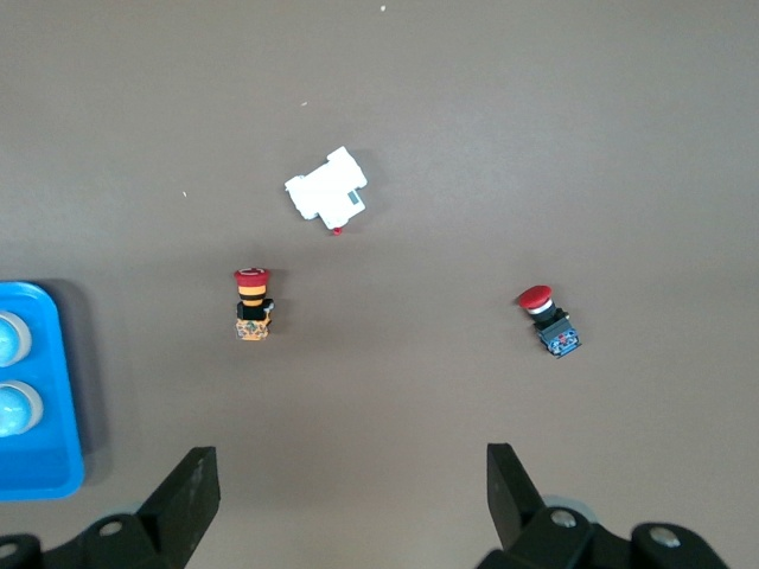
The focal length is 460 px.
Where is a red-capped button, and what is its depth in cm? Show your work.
Position in the image: (534, 296)
Edges: (520, 306), (551, 288)
Span in the image = √((551 - 520)² + (306 - 288)²) = 36 px
True span ≈ 3.9 cm
Depth = focal length × true span / span in the image = 460 × 3.9 / 36 = 49.8 cm
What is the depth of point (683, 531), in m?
0.10
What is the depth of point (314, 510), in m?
0.58
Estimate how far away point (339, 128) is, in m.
0.50
